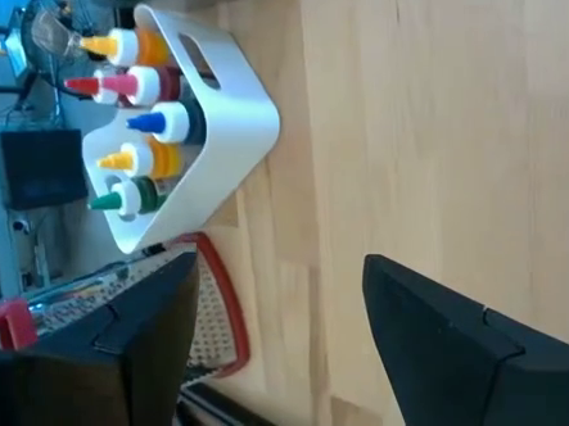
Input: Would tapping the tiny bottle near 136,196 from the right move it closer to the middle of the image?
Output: No
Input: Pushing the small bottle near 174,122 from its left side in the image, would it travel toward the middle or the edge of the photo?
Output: The middle
